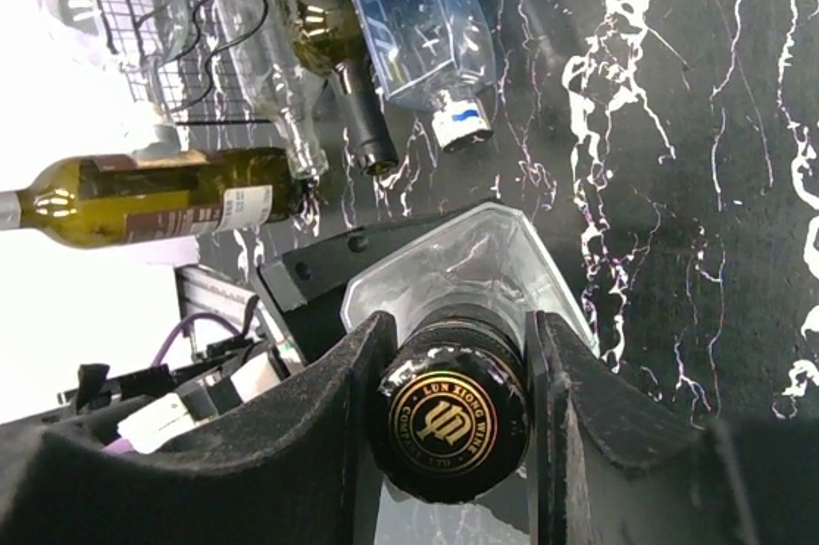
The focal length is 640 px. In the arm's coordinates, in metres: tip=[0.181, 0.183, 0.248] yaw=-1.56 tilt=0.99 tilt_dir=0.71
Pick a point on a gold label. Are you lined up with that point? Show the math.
Gold label: at (441, 419)
Going straight down, the gripper lands at: (802, 223)
Gap right in the picture ≈ 0.025 m, ignoring height (the point only appears left of the landing spot because of the viewpoint)
Gap up in the picture ≈ -0.005 m
Picture right, in the arm's axes = (cos(yaw), sin(yaw)) = (cos(-1.56), sin(-1.56)) = (0.011, -1.000)
Picture up, in the arm's axes = (-sin(yaw), cos(yaw)) = (1.000, 0.011)
Move = gap right * picture right + gap up * picture up = 0.025 * (0.011, -1.000) + (-0.005) * (1.000, 0.011) = (-0.005, -0.025) m
Target = tip + move = (0.181, 0.183) + (-0.005, -0.025) = (0.176, 0.158) m
Distance to move = sqrt((-0.005)^2 + (-0.025)^2) = 0.025 m
Lined up (within 0.02 m)? 0.025 >= 0.02, so no
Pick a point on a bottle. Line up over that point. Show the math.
Bottle: at (103, 200)
Going straight down, the gripper lands at: (802, 223)
Gap right in the picture ≈ -0.446 m
Gap up in the picture ≈ -0.004 m
Picture right, in the arm's axes = (cos(yaw), sin(yaw)) = (cos(-1.56), sin(-1.56)) = (0.011, -1.000)
Picture up, in the arm's axes = (-sin(yaw), cos(yaw)) = (1.000, 0.011)
Move = gap right * picture right + gap up * picture up = -0.446 * (0.011, -1.000) + (-0.004) * (1.000, 0.011) = (-0.009, 0.446) m
Target = tip + move = (0.181, 0.183) + (-0.009, 0.446) = (0.172, 0.629) m
Distance to move = sqrt((-0.009)^2 + 0.446^2) = 0.446 m
Lined up before moving (within 0.02 m)? 0.446 >= 0.02, so no
